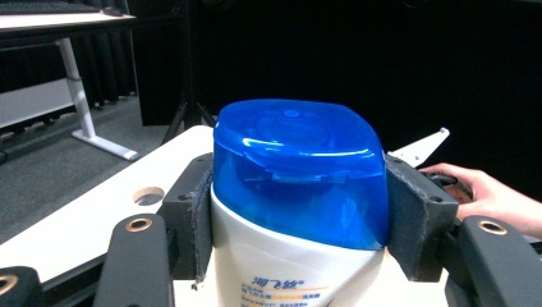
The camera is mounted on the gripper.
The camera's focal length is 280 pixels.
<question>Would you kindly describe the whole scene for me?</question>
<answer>A dark gripper holds a white bottle with a translucent blue cap above a white surface. A person's hand comes in from the right, and part of a desk with a pale leg stands on grey carpet at the left. The backdrop is mostly black.</answer>
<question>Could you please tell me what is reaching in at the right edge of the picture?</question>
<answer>It is a person's hand.</answer>
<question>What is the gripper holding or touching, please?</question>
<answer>A white bottle with a blue cap</answer>
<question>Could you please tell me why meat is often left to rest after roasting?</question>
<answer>Resting helps the meat keep more of its juices when it is cut.</answer>
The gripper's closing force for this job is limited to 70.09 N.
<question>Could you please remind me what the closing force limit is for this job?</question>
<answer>70.09 N</answer>
<question>Of the two, the spot at pixel (154, 168) and the bottle seen at (288, 256), which one is farther back? Answer in a sentence.</question>
<answer>Seen from the camera, of the spot at pixel (154, 168) and the bottle seen at (288, 256) the further one is the spot at pixel (154, 168).</answer>
